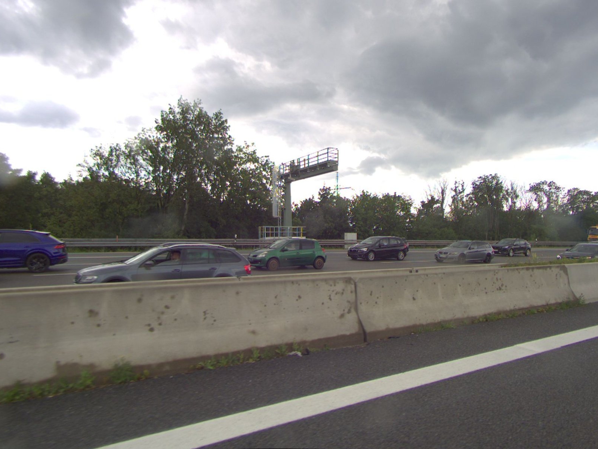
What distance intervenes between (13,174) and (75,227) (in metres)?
33.4

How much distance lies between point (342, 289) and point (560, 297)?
18.5ft

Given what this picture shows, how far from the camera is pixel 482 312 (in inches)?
256

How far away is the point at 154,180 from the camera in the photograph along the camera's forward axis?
58.0 m

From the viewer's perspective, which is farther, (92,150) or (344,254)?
(92,150)

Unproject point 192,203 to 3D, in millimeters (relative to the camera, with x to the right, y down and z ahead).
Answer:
(-16527, -3172, 56504)

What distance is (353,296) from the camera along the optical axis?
5.26 m

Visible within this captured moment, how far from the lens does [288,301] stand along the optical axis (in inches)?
184

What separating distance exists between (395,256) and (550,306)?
710 inches

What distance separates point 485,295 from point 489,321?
0.63 meters

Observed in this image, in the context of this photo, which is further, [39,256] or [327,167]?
[327,167]

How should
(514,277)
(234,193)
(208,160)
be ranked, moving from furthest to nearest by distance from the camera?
(234,193) > (208,160) > (514,277)

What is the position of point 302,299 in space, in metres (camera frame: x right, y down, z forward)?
(0.05, 0.94, 4.82)

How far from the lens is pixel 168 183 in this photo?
54491 millimetres

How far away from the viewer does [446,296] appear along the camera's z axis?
6295 millimetres

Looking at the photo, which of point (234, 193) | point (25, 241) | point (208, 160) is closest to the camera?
point (25, 241)

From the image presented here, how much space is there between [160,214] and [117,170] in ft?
36.1

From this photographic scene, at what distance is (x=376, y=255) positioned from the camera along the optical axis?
24045 mm

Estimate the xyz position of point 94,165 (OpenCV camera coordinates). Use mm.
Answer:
(-26284, -7225, 46212)

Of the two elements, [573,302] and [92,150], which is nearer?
[573,302]

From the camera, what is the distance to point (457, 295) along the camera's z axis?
645cm

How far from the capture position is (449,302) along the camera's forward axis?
247 inches

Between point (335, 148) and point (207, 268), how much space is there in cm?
2245
